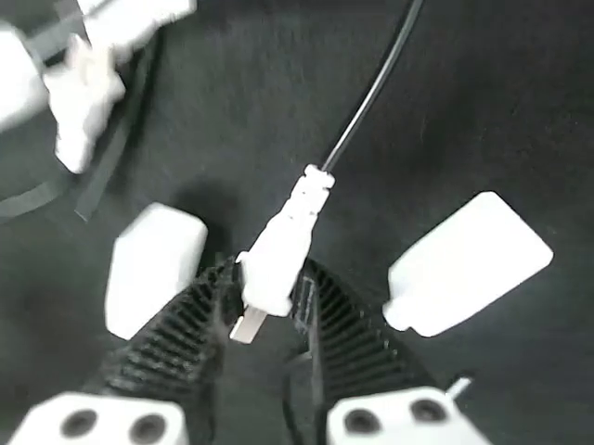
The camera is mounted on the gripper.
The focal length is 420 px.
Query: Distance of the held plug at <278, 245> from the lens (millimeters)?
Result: Around 122 mm
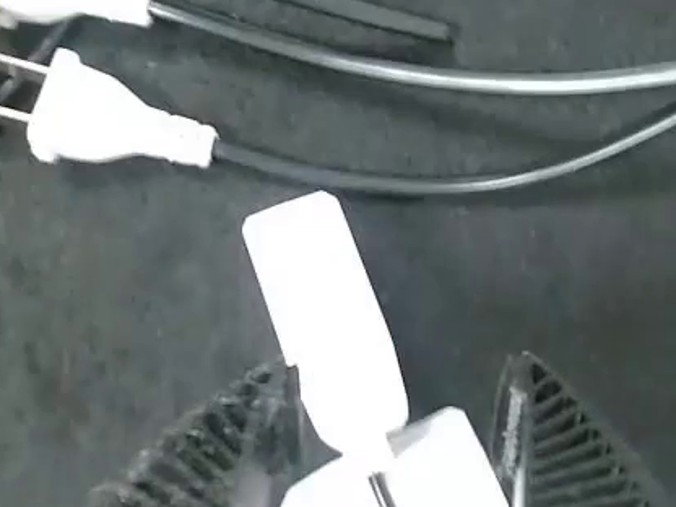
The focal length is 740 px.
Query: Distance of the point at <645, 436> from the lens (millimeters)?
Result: Around 176 mm
